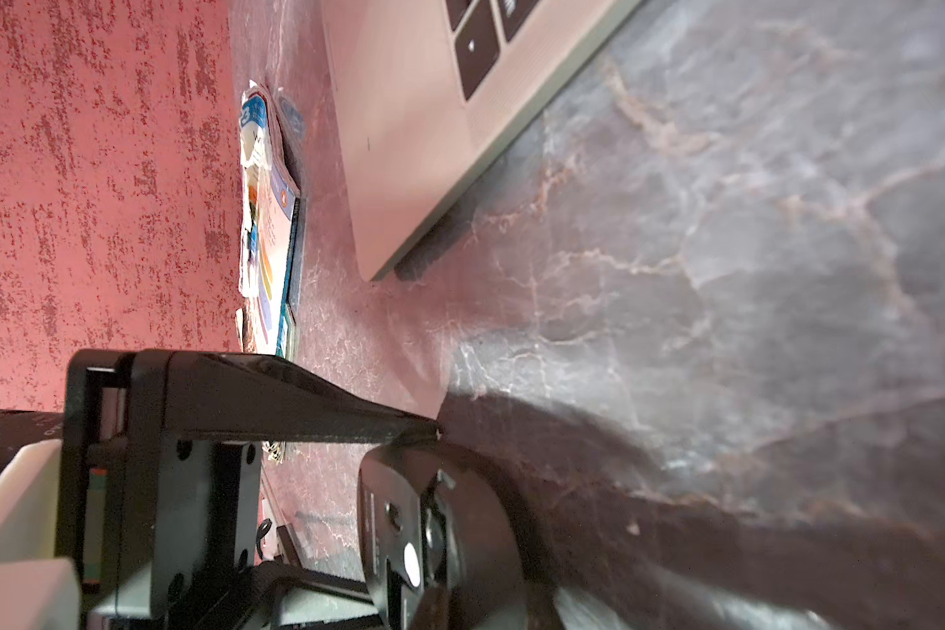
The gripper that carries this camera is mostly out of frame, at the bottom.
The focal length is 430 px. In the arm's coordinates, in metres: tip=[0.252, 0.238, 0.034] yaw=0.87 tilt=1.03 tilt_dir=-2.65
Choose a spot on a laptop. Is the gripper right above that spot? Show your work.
Laptop: pixel (450, 62)
Where the gripper would land: (570, 572)
Offset right in the image ≈ -0.039 m
Offset up in the image ≈ 0.122 m
Image right, in the arm's axes = (cos(yaw), sin(yaw)) = (cos(0.87), sin(0.87)) = (0.645, 0.764)
Image up, in the arm's axes = (-sin(yaw), cos(yaw)) = (-0.764, 0.645)
Move = offset right × image right + offset up × image up = -0.039 × (0.645, 0.764) + 0.122 × (-0.764, 0.645) = (-0.118, 0.049) m
Target = tip + move = (0.252, 0.238) + (-0.118, 0.049) = (0.134, 0.287) m
Distance to move = √((-0.118)² + 0.049²) = 0.128 m
Lined up (within 0.02 m)? 0.128 ≥ 0.02, so no
